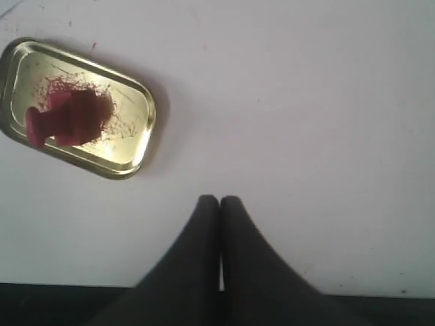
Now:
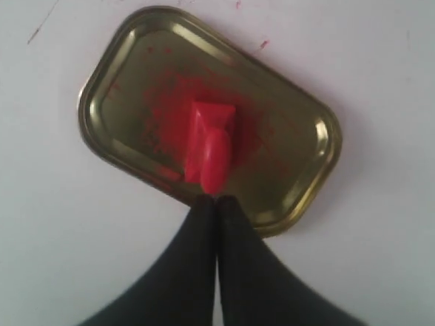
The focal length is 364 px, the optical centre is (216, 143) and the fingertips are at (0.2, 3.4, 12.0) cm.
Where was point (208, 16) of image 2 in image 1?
[55, 35]
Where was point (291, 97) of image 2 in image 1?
[119, 78]
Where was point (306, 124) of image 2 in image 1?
[136, 95]
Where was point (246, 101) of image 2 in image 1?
[92, 86]
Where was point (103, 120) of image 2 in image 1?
[11, 115]
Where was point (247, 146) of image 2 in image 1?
[102, 117]
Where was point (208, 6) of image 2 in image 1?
[54, 29]
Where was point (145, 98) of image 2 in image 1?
[31, 97]
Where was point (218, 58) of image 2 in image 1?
[67, 62]
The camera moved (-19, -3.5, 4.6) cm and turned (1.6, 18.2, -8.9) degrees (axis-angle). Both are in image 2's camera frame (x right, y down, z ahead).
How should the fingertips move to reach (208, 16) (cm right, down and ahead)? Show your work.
In image 1: (55, 35)
Lens distortion: small
With the camera's turn undone = (55, 35) rotated by (-1.6, -18.2, 8.9) degrees = (-85, -15)
Shift in x = -85 - 208 = -293 px
Pixels from centre = -85 - 216 = -301 px
Depth = (focal length * move right - pixels from centre * move ahead) / shift = (364 * (-19) - (-301) * 4.6) / (-293) = (-6916 - (-1384.6)) / (-293) = -5531.4 / (-293) = 18.9 cm
Right of the camera = (x - centre x) * depth / focal length = (208 - 216) * 18.9 / 364 = -0.4 cm
Down from the camera = (y - centre y) * depth / focal length = (16 - 143) * 18.9 / 364 = -6.6 cm
Offset = (right, down, depth) - fingertips = (-0.4, -6.6, 18.9) - (0.2, 3.4, 12.0) = (-0.6, -10.0, 6.9) cm
Would closing now pinch that exact spot? no
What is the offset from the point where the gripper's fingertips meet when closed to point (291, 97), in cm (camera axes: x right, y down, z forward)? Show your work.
In image 1: (119, 78)
Lens distortion: small
With the camera's turn undone = (119, 78) rotated by (-1.6, -18.2, 8.9) degrees = (-7, 54)
Shift in x = -7 - 291 = -298 px
Pixels from centre = -7 - 216 = -223 px
Depth = (focal length * move right - pixels from centre * move ahead) / shift = (364 * (-19) - (-223) * 4.6) / (-298) = (-6916 - (-1025.8)) / (-298) = -5890.2 / (-298) = 19.8 cm
Right of the camera = (x - centre x) * depth / focal length = (291 - 216) * 19.8 / 364 = 4.1 cm
Down from the camera = (y - centre y) * depth / focal length = (97 - 143) * 19.8 / 364 = -2.5 cm
Offset = (right, down, depth) - fingertips = (4.1, -2.5, 19.8) - (0.2, 3.4, 12.0) = (3.9, -5.9, 7.8) cm
Would closing now pinch that exact spot? no
